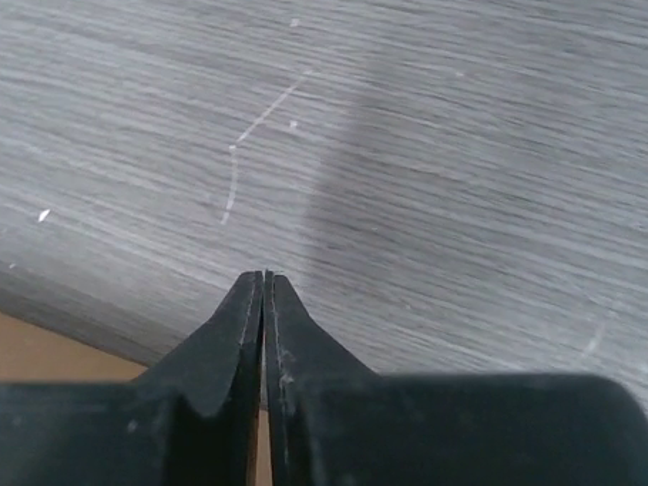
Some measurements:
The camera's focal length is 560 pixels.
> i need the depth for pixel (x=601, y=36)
0.173 m
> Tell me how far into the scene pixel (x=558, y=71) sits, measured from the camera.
0.177 m
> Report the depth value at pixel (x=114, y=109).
0.206 m
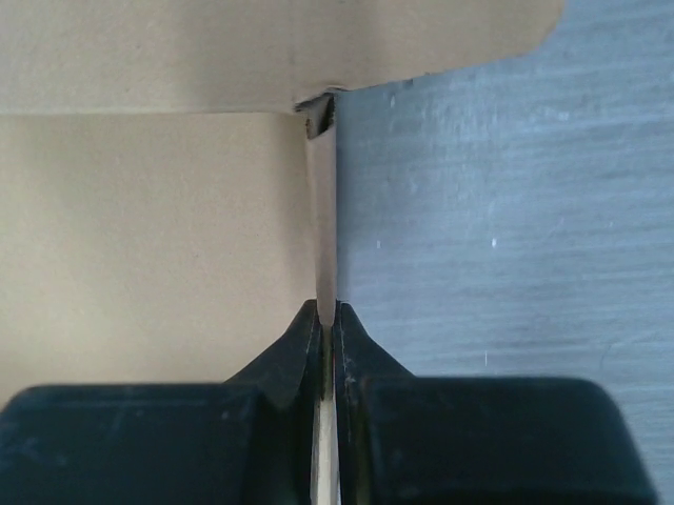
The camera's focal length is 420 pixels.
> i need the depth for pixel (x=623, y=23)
0.131 m
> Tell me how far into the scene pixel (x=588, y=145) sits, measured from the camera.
0.149 m
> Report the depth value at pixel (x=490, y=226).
0.168 m
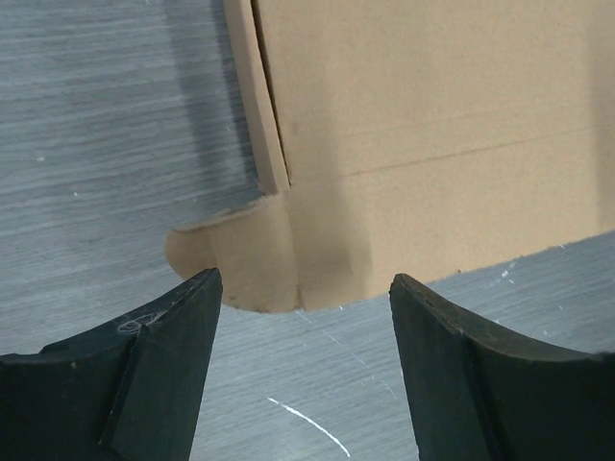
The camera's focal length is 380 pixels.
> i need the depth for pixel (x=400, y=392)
0.265 m
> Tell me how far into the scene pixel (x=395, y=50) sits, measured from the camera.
0.158 m
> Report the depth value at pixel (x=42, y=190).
0.186 m
